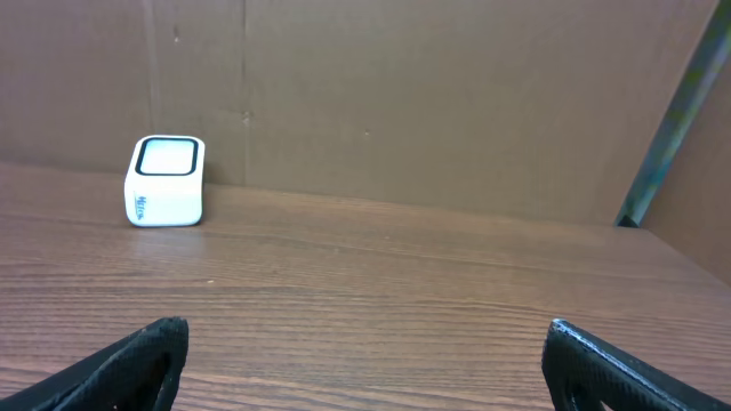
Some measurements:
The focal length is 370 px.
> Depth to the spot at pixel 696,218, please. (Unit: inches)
23.8in
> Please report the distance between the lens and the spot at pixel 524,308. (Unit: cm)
42.4cm
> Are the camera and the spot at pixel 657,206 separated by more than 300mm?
Yes
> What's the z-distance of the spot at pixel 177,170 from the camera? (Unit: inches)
19.6in
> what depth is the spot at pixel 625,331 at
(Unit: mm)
407mm
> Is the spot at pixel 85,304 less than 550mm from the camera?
Yes
